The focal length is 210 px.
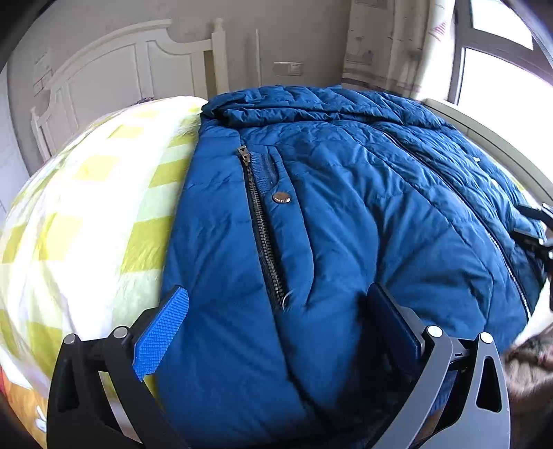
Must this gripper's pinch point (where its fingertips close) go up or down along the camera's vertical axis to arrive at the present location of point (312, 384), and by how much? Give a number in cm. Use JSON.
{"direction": "down", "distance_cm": 3.5}

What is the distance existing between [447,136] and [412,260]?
0.368 m

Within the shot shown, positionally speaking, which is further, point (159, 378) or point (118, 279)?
point (118, 279)

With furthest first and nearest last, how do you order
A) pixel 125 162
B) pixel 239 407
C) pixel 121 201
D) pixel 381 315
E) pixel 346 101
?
pixel 346 101, pixel 125 162, pixel 121 201, pixel 381 315, pixel 239 407

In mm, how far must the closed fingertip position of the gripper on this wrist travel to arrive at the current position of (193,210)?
81

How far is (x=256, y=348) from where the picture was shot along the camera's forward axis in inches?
3.50

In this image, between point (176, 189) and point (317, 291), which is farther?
point (176, 189)

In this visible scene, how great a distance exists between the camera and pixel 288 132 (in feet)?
0.804

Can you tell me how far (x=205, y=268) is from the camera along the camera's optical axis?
12.0cm

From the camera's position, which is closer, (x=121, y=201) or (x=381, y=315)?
(x=381, y=315)

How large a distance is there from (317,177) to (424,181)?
0.102 metres

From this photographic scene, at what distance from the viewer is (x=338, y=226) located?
132mm

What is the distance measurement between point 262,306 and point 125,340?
0.225 ft

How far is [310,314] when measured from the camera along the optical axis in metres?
0.098

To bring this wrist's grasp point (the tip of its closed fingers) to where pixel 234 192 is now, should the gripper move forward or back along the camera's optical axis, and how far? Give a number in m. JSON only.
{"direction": "forward", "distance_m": 0.032}

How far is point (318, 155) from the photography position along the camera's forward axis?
0.642 ft

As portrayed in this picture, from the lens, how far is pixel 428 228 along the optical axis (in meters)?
0.121

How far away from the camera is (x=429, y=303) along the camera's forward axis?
89mm

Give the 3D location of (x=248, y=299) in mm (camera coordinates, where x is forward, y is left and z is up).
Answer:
(106, 16, -37)

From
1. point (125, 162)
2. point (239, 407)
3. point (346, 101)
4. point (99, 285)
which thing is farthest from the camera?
point (346, 101)

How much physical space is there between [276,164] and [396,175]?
4.33 inches

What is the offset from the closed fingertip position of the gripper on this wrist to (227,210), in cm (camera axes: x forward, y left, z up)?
(1.6, 3.6, 4.7)

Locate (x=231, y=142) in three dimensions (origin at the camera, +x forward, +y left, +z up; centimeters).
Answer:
(23.0, 5.5, 10.0)

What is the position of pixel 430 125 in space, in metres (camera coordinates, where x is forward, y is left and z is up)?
(0.293, -0.288, 0.194)

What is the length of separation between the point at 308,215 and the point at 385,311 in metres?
0.077

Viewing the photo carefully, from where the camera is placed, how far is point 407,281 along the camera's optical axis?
10.4 centimetres

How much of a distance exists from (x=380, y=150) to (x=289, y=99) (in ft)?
0.555
